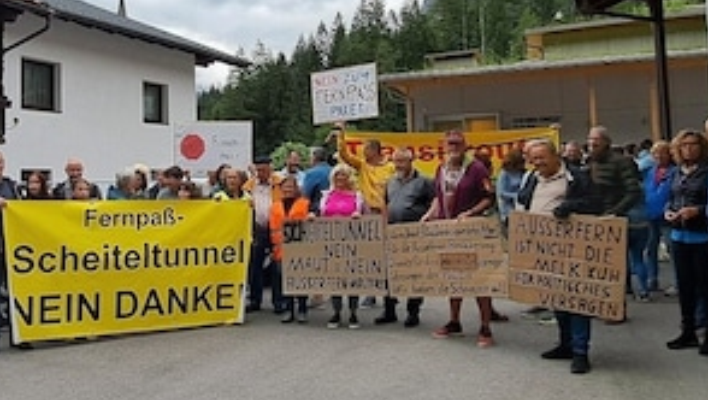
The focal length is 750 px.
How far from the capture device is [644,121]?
21.8 meters

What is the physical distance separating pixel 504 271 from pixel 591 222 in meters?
1.00

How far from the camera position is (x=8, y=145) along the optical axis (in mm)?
18755

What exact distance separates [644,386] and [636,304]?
12.6ft

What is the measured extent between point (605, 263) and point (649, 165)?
4.40 metres

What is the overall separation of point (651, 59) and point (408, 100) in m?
6.93

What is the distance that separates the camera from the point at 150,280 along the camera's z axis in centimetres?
805

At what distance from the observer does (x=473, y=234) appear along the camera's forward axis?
7.18 m

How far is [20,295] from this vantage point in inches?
287

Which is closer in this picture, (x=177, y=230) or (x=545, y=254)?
(x=545, y=254)

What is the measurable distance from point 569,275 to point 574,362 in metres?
0.71

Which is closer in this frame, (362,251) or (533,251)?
(533,251)

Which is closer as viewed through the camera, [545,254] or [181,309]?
[545,254]

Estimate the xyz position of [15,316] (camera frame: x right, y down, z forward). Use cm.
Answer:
(-339, 117, 725)

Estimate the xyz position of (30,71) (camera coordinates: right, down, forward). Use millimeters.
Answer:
(-8817, -3485, 20000)

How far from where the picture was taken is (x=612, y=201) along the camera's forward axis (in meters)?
6.80

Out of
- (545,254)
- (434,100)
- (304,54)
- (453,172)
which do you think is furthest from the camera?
(304,54)

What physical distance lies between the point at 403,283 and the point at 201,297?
91.9 inches

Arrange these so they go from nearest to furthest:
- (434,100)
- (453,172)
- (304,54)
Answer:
(453,172), (434,100), (304,54)

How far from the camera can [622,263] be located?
6079 millimetres

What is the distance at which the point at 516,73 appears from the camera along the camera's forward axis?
67.9 ft

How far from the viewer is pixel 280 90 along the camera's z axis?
5861cm

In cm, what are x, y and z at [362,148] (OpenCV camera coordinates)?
(11, -77, 1128)
